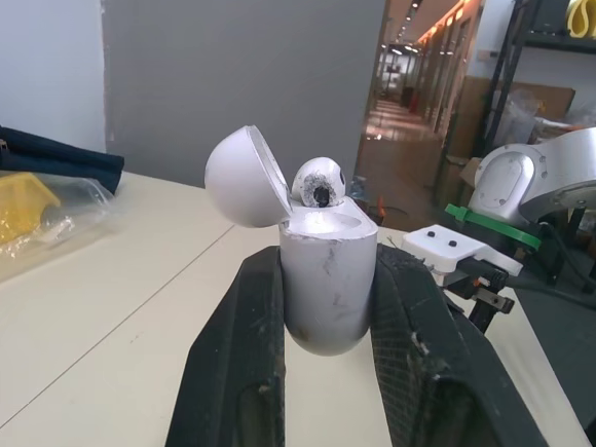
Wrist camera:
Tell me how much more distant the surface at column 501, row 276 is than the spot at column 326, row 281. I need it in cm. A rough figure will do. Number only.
20

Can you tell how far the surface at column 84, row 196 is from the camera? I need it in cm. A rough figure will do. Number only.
51

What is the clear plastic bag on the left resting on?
The pale tabletop

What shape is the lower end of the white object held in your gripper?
Rounded, like a dome

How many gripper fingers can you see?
Two

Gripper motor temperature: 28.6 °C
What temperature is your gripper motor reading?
My gripper motor is reading 28.6 °C.

